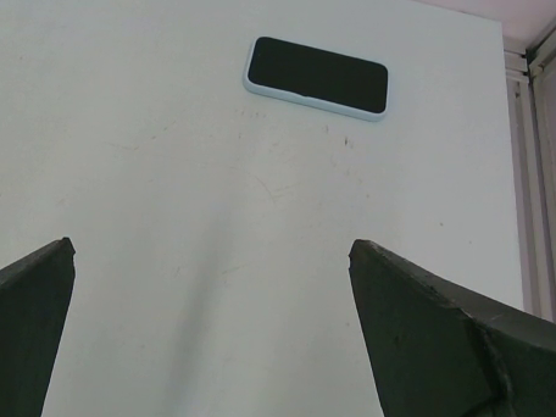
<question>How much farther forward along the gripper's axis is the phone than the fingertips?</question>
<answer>32.7 cm</answer>
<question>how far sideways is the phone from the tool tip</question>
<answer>right 8.7 cm</answer>
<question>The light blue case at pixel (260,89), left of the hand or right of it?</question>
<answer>right</answer>
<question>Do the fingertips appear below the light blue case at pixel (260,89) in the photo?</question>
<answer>yes</answer>
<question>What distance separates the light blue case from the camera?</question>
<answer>48.2 cm</answer>
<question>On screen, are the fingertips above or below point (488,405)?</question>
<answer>above</answer>
